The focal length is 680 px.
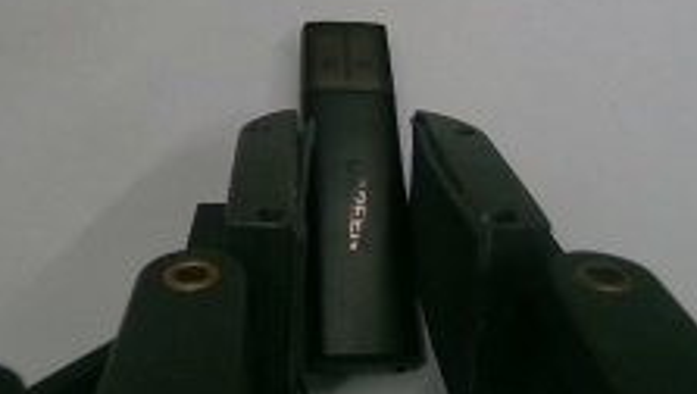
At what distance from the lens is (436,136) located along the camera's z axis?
0.091 metres

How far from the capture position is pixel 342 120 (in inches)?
3.81

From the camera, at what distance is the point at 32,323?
101 millimetres

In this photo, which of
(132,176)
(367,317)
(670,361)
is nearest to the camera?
(670,361)

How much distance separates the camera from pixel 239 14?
129mm

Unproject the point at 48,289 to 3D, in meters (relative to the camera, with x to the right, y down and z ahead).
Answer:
(-0.047, 0.014, 0.103)

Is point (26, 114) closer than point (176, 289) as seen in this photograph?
No

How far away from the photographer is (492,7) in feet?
0.457

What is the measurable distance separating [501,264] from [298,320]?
25 millimetres

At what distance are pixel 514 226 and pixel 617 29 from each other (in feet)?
0.284

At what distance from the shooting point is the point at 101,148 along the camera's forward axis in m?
0.113

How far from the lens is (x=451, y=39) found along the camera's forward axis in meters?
0.134

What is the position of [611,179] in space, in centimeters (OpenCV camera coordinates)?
(4.7, -0.3, 12.6)

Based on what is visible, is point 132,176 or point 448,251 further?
point 132,176

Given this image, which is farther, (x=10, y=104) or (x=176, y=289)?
(x=10, y=104)

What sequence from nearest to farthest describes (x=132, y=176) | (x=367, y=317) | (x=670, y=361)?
(x=670, y=361) → (x=367, y=317) → (x=132, y=176)

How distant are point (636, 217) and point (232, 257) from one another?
0.081 meters

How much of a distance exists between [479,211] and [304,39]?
0.058 metres

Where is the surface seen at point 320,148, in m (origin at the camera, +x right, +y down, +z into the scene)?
(-0.004, -0.007, 0.095)

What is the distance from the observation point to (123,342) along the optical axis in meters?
0.061

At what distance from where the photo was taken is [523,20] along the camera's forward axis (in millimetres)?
139

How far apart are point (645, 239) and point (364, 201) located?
5.8 cm
